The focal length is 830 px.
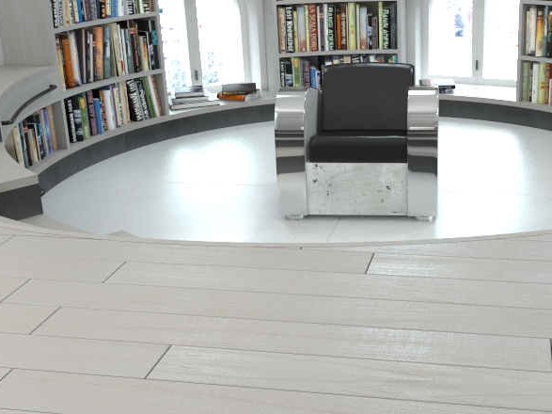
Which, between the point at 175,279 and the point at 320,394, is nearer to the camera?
the point at 320,394

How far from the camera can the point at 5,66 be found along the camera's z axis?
513 cm

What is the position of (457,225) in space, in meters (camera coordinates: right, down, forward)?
(0.91, 0.09, 4.15)

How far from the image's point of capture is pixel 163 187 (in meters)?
5.00

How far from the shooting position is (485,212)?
430 centimetres

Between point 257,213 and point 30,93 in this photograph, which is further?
point 30,93

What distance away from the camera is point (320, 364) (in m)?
1.62

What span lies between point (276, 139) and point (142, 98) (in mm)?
1942

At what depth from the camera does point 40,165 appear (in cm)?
496

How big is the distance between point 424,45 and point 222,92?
1701mm

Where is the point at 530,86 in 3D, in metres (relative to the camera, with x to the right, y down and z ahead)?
(1.83, -0.87, 5.85)

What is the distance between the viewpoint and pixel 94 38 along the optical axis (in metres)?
5.47

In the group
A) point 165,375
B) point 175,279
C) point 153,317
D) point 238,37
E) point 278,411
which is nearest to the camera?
point 278,411

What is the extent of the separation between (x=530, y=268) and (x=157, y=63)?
4340mm

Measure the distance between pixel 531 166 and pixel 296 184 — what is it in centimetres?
165

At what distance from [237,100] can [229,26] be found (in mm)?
19574

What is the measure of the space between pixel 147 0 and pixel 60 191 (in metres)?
1.51

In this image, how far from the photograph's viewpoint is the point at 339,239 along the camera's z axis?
13.3ft

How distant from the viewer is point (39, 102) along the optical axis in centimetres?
493

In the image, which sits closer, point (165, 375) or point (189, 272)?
point (165, 375)

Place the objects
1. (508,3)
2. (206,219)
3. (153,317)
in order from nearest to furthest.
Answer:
1. (153,317)
2. (206,219)
3. (508,3)

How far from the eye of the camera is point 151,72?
5.85 meters

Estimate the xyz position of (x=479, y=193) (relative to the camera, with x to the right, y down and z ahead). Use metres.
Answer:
(1.14, -0.08, 4.59)
